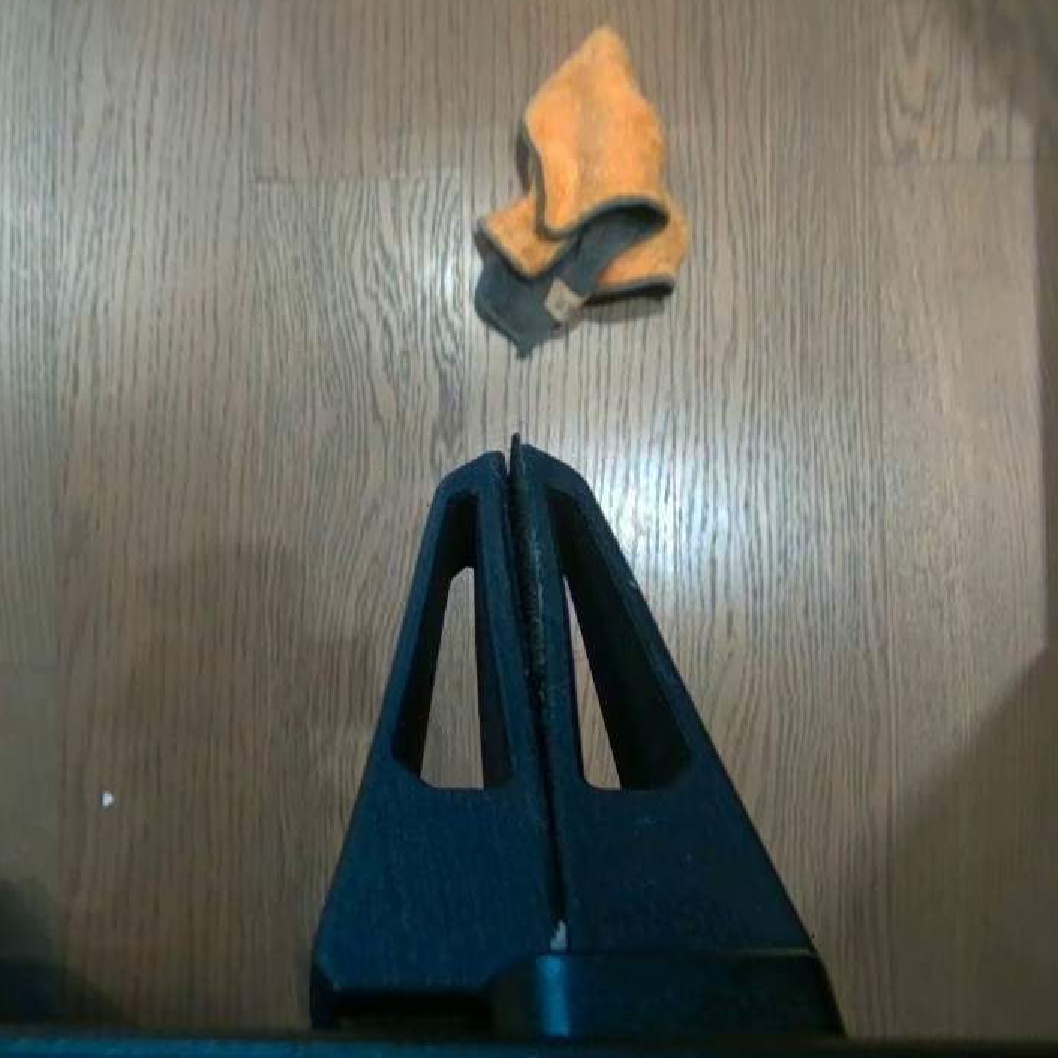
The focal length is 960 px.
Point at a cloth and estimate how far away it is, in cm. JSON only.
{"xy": [585, 243], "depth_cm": 55.1}
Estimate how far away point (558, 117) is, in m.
0.569
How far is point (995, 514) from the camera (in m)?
0.585
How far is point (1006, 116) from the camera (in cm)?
59.6
